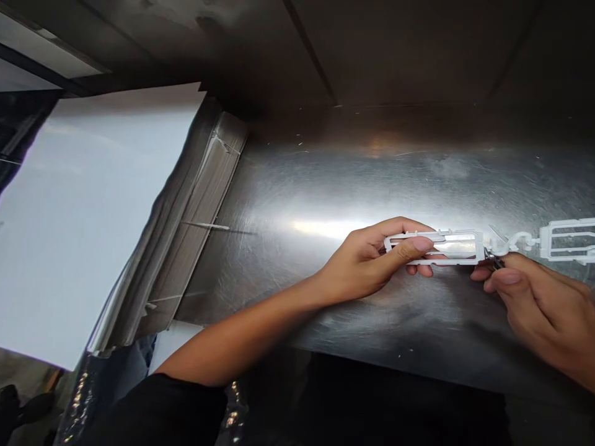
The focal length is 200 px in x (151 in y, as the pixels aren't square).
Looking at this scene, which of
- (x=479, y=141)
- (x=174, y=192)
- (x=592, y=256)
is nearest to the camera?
(x=592, y=256)

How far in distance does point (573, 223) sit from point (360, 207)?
0.768 feet

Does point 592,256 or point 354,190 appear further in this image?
point 354,190

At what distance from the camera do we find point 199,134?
1.241 feet

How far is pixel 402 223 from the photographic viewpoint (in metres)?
0.16

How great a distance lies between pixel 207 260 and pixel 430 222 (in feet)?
1.26

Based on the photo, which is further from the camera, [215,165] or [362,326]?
[215,165]

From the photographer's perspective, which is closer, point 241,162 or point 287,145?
point 287,145

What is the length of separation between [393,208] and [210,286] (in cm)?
34.6

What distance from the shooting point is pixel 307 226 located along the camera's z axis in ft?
1.09

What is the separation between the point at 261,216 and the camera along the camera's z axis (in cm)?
38.2

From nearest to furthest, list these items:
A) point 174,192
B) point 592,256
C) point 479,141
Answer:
1. point 592,256
2. point 479,141
3. point 174,192

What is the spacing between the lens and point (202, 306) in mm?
397

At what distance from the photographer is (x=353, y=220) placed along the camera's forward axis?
295 mm

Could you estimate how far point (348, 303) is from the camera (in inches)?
10.67

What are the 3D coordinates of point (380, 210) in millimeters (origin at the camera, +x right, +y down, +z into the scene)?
(121, -26, 279)

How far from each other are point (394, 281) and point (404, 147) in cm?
28.2

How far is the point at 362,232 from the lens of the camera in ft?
0.57

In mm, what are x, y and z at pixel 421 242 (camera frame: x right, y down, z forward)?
(104, 22, 147)

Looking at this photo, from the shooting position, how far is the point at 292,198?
36.1 centimetres

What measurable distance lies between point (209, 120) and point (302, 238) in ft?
0.97

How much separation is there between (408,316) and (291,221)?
25.5 cm

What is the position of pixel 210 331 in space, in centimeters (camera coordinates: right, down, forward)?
(-9.5, 17.1, 28.4)
